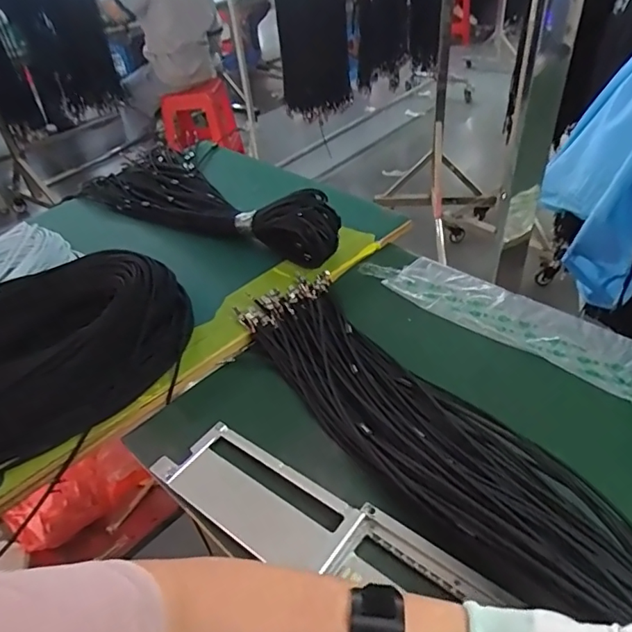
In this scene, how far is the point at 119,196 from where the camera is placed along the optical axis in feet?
3.398

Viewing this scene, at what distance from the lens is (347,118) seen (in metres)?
2.770

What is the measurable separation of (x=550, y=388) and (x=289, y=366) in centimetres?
31.4

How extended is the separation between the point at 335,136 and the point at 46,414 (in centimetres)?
240.9

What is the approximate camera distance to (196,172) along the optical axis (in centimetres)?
103.8

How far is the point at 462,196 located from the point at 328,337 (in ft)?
5.997

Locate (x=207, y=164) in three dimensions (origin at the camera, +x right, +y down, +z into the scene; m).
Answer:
(-0.228, -0.318, 1.075)

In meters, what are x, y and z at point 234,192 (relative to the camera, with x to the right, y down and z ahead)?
(-0.175, -0.266, 1.102)

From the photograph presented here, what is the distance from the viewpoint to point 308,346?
64.2cm

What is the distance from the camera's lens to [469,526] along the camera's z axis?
0.422 meters

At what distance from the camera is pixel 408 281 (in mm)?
753

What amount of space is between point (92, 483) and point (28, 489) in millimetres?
312

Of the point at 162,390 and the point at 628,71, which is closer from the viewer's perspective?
the point at 162,390

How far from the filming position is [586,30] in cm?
198.5

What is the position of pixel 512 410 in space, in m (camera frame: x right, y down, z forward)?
(0.246, 0.118, 0.643)

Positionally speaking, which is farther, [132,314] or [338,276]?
[338,276]

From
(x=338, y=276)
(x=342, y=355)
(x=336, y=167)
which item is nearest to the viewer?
(x=342, y=355)

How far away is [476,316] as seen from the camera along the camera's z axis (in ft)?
2.232

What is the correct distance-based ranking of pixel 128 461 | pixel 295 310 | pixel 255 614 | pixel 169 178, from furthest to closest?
1. pixel 169 178
2. pixel 128 461
3. pixel 295 310
4. pixel 255 614

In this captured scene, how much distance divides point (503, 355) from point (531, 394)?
5.7cm

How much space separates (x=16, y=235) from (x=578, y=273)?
38.49 inches

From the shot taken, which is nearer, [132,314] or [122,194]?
[132,314]

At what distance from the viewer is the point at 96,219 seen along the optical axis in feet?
3.252
